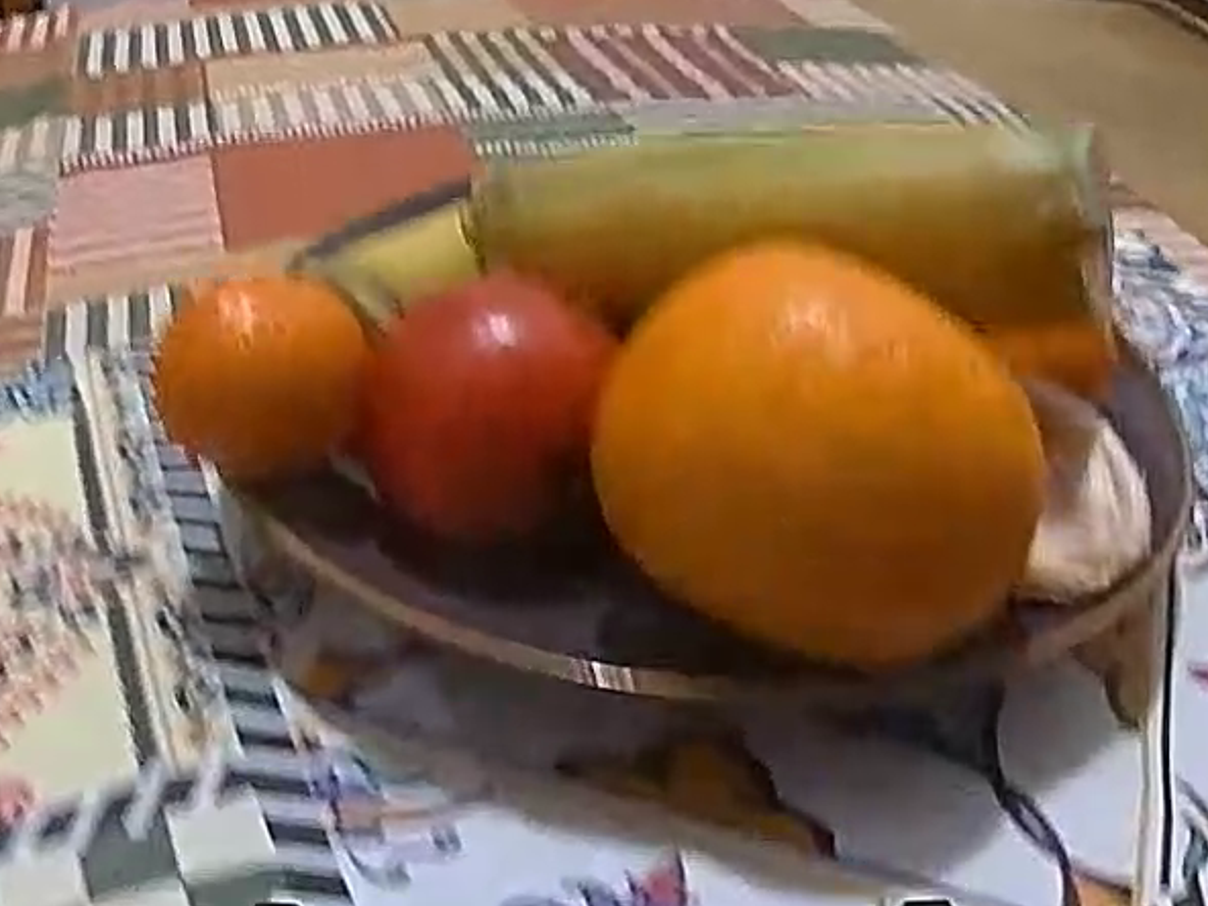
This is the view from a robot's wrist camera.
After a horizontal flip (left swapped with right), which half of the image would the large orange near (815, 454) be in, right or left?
left
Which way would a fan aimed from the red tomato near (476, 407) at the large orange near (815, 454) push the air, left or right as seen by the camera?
right
